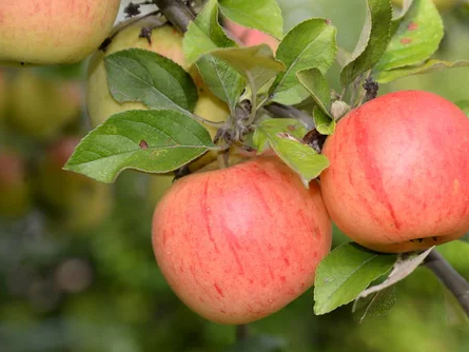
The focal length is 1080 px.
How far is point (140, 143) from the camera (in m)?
0.458
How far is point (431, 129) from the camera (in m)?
0.446
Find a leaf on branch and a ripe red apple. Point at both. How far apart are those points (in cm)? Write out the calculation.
Leaf on branch: at (140, 144), depth ≈ 45.8 cm
Ripe red apple: at (240, 238), depth ≈ 46.4 cm
Offset in the image plane ≈ 5.8 cm
Depth offset = 46.4 - 45.8 = 0.6 cm
Straight-line distance = √(offset in the image plane² + depth offset²) = √(5.8² + 0.6²) = 5.8 cm
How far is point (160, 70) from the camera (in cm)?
48.6
